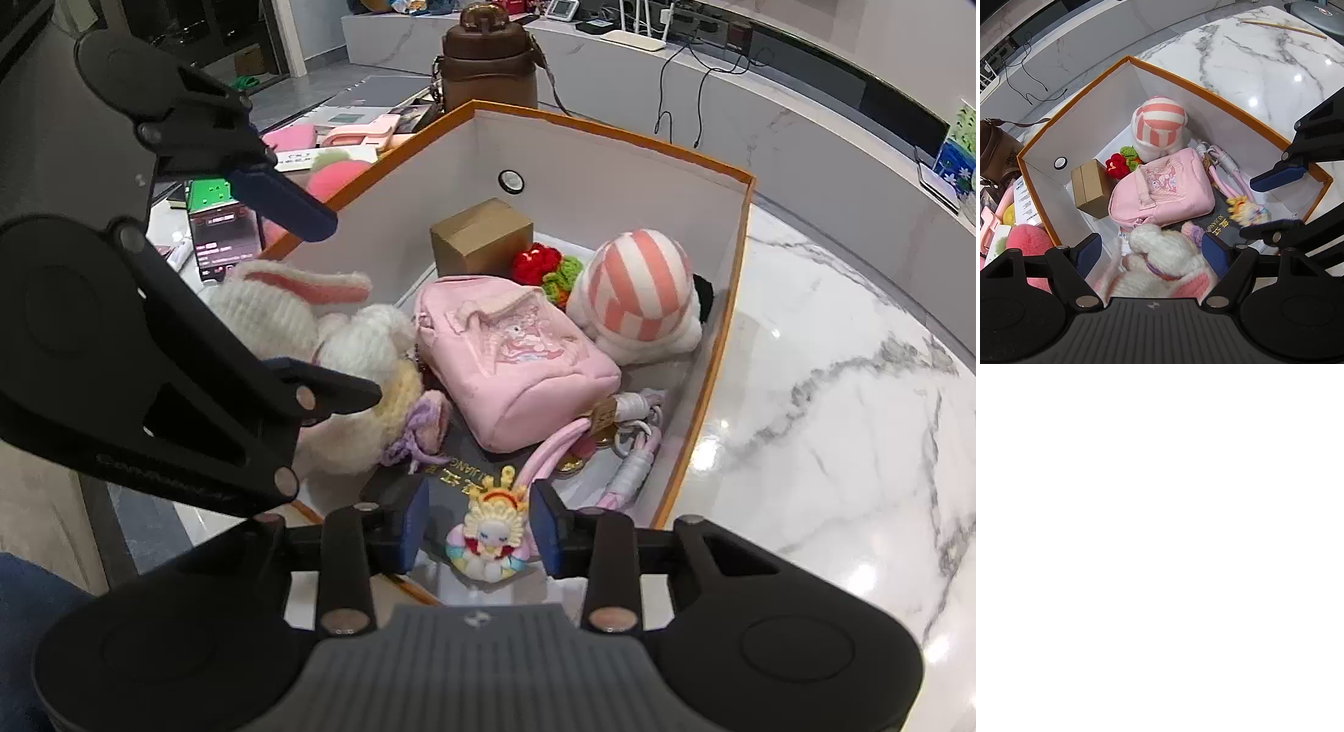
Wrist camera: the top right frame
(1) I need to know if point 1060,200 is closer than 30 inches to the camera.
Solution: Yes.
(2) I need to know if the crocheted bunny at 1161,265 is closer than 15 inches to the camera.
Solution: Yes.
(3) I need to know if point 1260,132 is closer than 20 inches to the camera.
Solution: Yes.
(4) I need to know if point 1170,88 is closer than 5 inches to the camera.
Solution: No.
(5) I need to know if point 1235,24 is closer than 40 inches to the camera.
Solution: Yes.
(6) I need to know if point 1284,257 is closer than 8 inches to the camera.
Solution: Yes.
